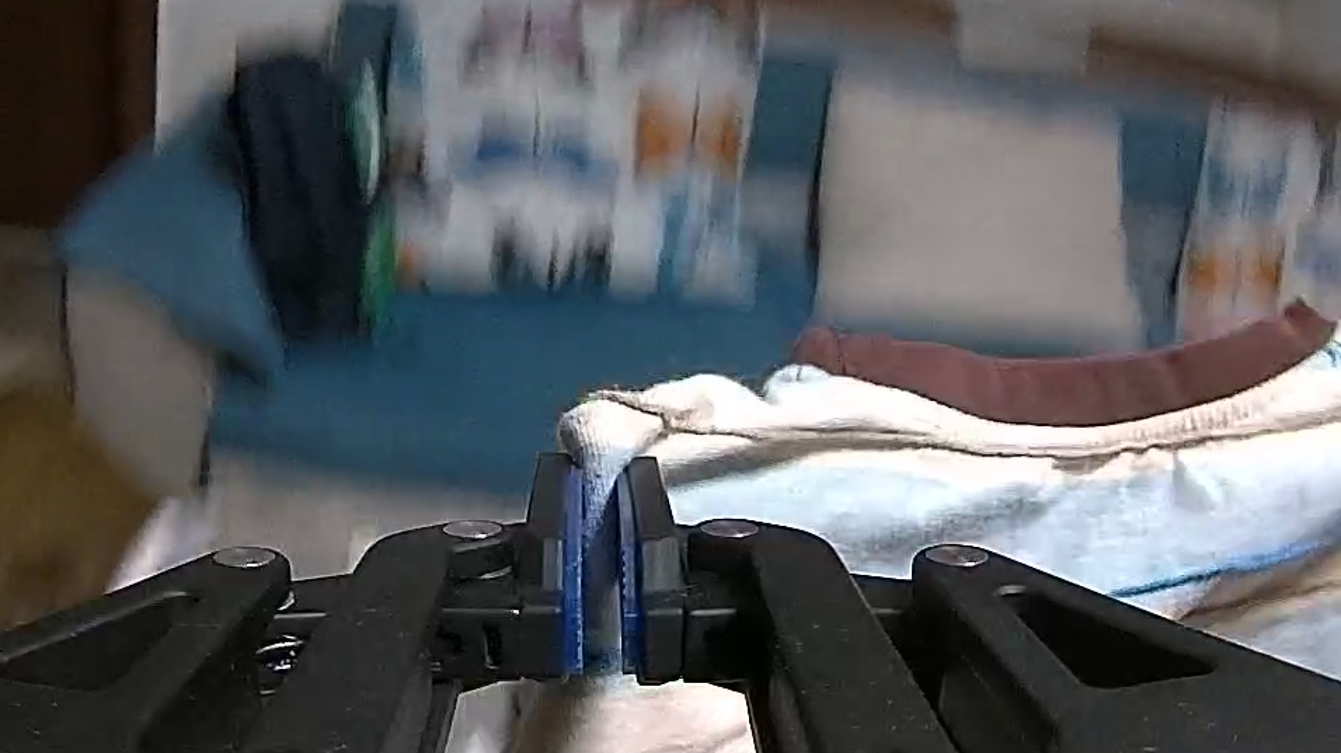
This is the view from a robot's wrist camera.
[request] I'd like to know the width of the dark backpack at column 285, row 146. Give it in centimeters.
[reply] 14.5 cm
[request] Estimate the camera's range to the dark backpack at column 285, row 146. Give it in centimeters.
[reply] 122.4 cm
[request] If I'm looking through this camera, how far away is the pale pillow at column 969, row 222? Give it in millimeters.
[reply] 1745 mm
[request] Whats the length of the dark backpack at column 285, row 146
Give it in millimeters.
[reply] 355 mm
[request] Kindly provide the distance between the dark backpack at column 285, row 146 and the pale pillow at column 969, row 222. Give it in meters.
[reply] 1.150 m
